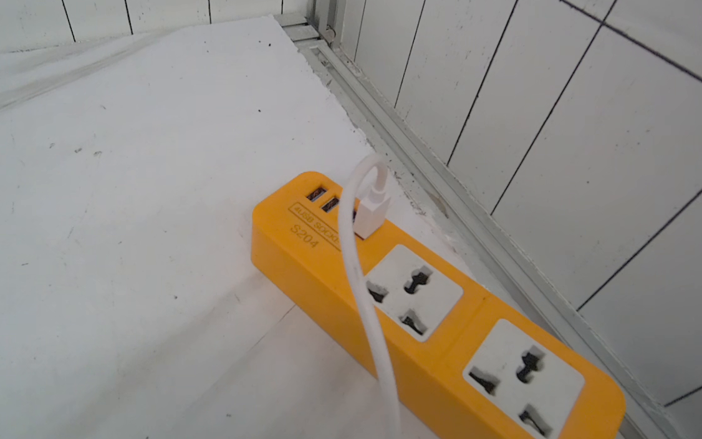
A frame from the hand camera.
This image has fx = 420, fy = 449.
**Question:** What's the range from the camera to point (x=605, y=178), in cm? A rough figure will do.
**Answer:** Somewhere near 28 centimetres.

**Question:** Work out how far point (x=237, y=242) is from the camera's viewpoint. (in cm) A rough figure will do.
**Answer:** Around 22 centimetres.

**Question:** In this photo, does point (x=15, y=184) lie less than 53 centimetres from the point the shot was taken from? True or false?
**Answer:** True

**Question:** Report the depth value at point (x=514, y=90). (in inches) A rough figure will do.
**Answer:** Point (x=514, y=90) sits about 13 inches away.

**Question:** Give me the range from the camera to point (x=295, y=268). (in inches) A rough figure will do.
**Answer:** 7 inches from the camera.

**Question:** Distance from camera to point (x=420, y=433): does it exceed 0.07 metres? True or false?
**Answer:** True

